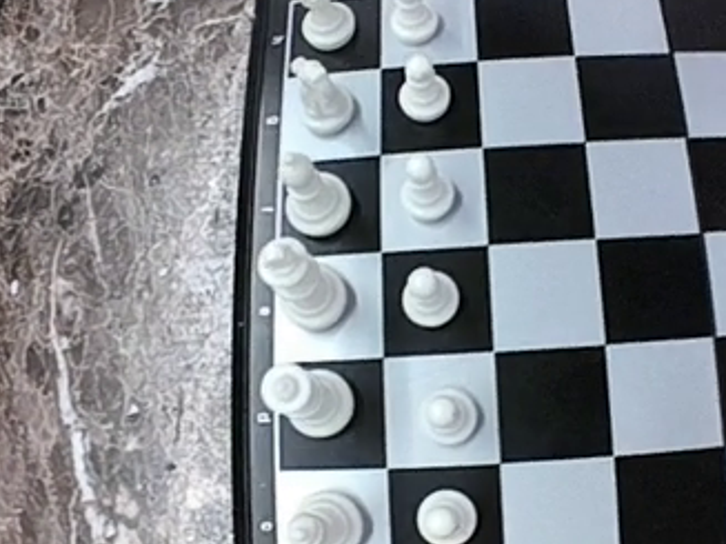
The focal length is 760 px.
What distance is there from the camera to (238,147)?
0.265 m

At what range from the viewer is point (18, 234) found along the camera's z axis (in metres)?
0.274

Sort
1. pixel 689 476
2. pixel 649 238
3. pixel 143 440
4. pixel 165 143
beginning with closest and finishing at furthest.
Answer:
pixel 689 476 < pixel 649 238 < pixel 143 440 < pixel 165 143

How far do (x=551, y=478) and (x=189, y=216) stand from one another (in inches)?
5.83

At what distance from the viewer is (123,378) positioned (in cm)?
24.9

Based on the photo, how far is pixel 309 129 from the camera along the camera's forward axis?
24.1cm

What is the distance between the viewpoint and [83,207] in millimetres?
271

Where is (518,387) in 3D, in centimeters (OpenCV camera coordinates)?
(4.3, 3.2, 20.7)

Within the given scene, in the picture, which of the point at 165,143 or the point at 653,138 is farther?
the point at 165,143

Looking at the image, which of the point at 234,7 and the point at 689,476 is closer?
the point at 689,476

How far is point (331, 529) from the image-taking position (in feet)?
0.645

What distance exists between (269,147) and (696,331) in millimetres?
143

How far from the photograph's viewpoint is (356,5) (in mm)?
253

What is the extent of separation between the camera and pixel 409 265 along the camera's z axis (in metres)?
0.223

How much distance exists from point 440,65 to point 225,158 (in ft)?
0.268

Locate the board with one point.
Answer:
[676, 309]

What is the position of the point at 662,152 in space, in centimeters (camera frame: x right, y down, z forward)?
(9.1, -3.7, 21.8)

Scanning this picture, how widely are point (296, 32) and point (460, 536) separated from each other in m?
0.171
